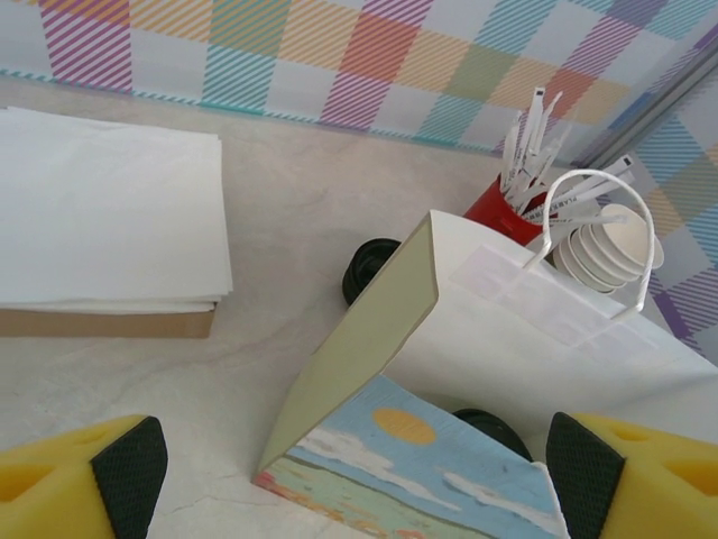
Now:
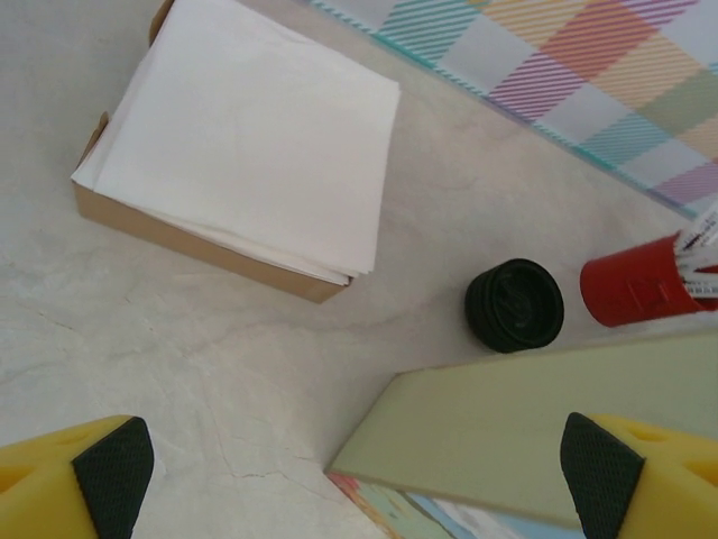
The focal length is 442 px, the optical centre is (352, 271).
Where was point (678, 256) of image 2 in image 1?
[504, 193]
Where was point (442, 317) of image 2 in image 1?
[328, 313]
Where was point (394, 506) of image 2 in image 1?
[299, 477]
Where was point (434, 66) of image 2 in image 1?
[263, 112]
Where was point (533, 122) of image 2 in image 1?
[369, 129]
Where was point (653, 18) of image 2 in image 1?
[410, 20]
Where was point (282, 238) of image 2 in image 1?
[139, 290]
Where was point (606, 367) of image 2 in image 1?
[384, 283]
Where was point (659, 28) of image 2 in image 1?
[419, 25]
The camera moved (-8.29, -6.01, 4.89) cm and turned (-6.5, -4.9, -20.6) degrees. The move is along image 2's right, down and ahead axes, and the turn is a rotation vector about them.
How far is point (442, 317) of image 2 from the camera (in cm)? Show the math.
Same point in image 1: (328, 313)
Lens distortion: small
With the camera's turn undone = (328, 313) rotated by (6.5, 4.9, 20.6) degrees = (361, 259)
Shift in x = 361 - 442 = -81 px
Pixels from centre = 361 - 352 = 9 px
Depth = (focal length * move right - pixels from centre * move ahead) / shift = (442 * (-8.29) - 9 * 4.89) / (-81) = (-3664.18 - 44.01) / (-81) = -3708.19 / (-81) = 45.8 cm
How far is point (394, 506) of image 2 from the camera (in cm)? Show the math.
Same point in image 1: (299, 477)
Lens distortion: small
With the camera's turn undone = (299, 477) rotated by (6.5, 4.9, 20.6) degrees = (281, 395)
Shift in x = 281 - 394 = -113 px
Pixels from centre = 281 - 352 = -71 px
Depth = (focal length * move right - pixels from centre * move ahead) / shift = (442 * (-8.29) - (-71) * 4.89) / (-113) = (-3664.18 - (-347.19)) / (-113) = -3316.99 / (-113) = 29.4 cm
